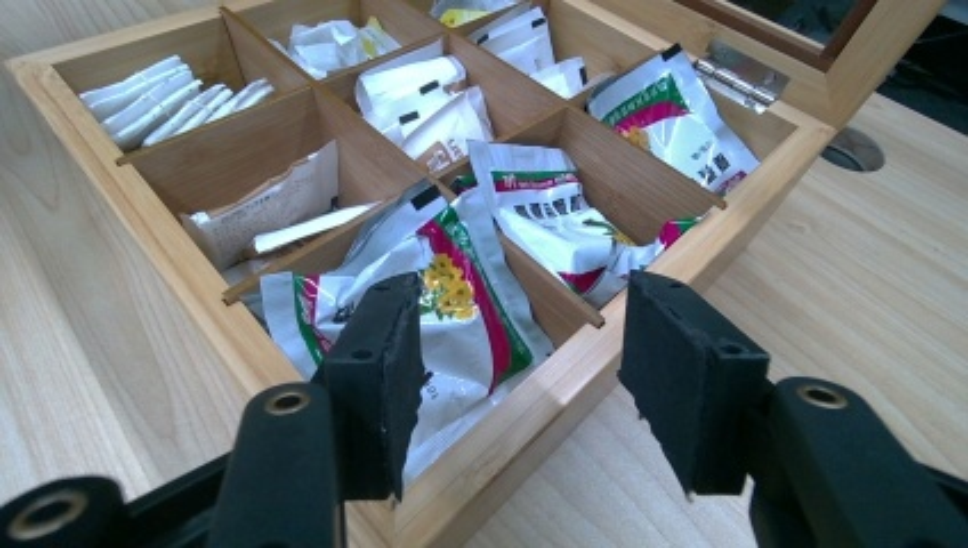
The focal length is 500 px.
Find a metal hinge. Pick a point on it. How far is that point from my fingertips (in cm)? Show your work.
Where the fingertips would meet: at (522, 303), depth: about 11.2 cm
Metal hinge: at (752, 83), depth: about 21.5 cm
Ahead = object depth - fingertip depth = 21.5 - 11.2 = 10.3 cm
Right of the fingertips: about 10.8 cm
Down from the fingertips: about -9.0 cm
Total distance = sqrt(ahead^2 + right^2 + down^2) = sqrt(10.3^2 + 10.8^2 + (-9.0)^2) = 17.4 cm
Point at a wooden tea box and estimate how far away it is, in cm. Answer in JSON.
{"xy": [183, 176], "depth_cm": 17.3}
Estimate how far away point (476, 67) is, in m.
0.219
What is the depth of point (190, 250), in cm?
13.9
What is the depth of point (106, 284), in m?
0.215
